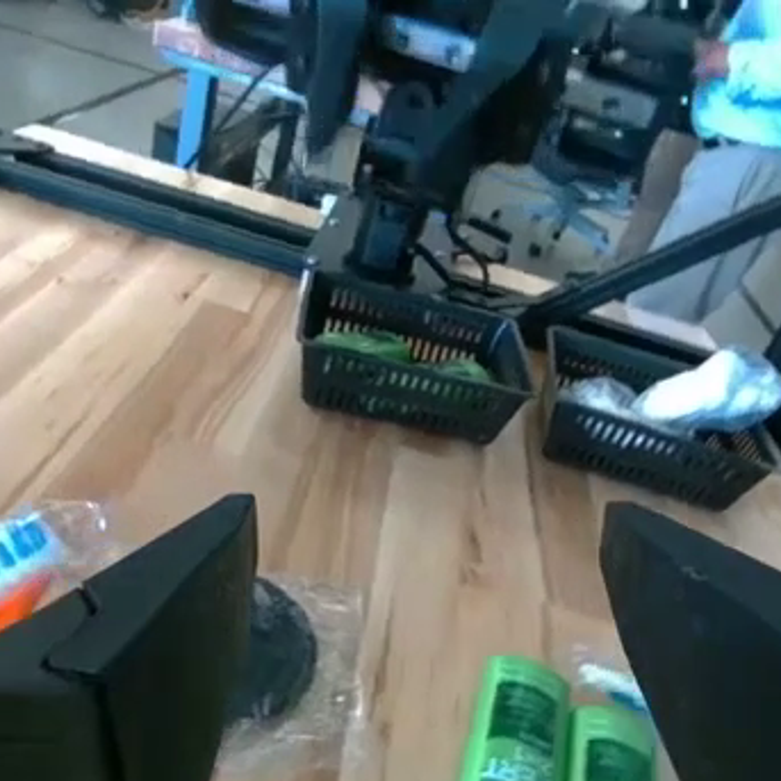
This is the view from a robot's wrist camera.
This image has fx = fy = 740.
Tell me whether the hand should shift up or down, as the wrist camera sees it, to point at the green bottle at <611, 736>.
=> down
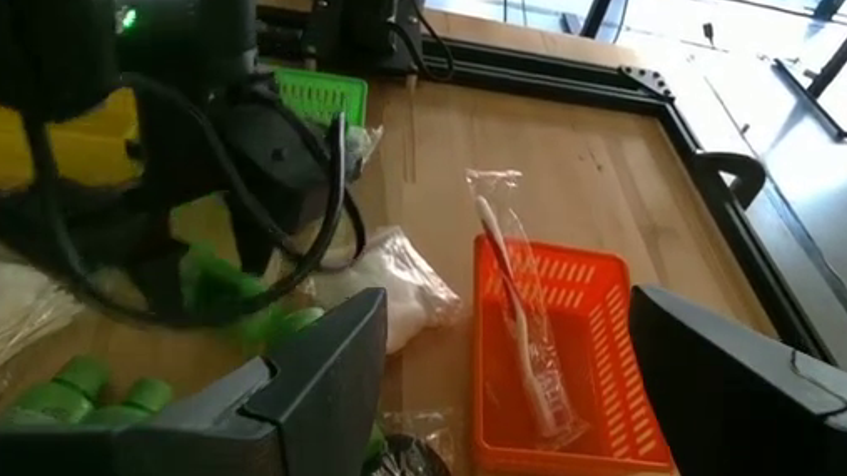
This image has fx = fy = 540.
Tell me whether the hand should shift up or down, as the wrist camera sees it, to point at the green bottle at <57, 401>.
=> down
